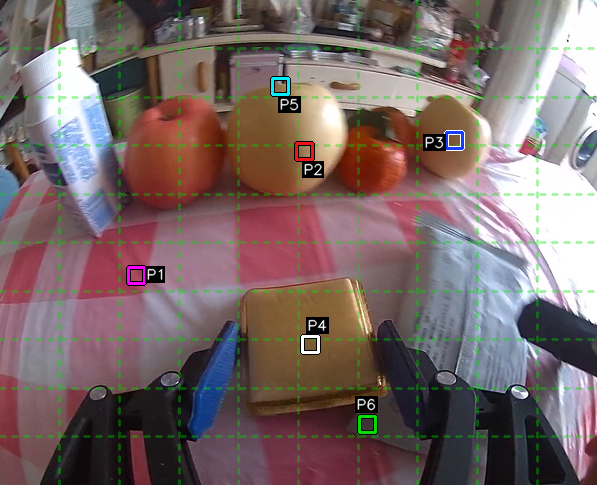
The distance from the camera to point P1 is 13.7 cm.
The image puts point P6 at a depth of 9.3 cm.
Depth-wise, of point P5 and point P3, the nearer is point P5.
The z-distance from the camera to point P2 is 14.1 cm.
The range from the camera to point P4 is 10.3 cm.
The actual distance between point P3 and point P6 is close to 21.6 cm.
